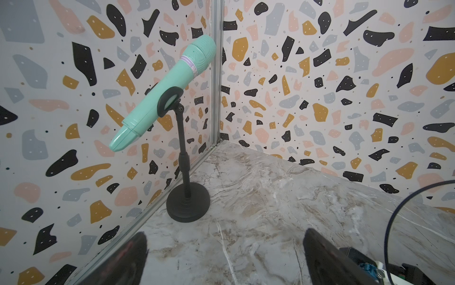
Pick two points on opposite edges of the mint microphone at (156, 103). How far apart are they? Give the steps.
Real span: about 22.4 cm
Edge pixels: (115, 151), (212, 39)
Apparent span = sqrt((212 - 115)^2 + (151 - 39)^2) = 148 px
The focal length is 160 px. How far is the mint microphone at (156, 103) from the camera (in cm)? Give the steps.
Distance = focal length * real span / apparent span = 160 * 22.4 / 148 = 24.2 cm
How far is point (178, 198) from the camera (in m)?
0.414
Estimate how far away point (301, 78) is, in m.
0.477
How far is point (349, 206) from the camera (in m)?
0.439
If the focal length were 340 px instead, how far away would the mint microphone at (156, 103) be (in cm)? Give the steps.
Distance = focal length * real span / apparent span = 340 * 22.4 / 148 = 51.5 cm
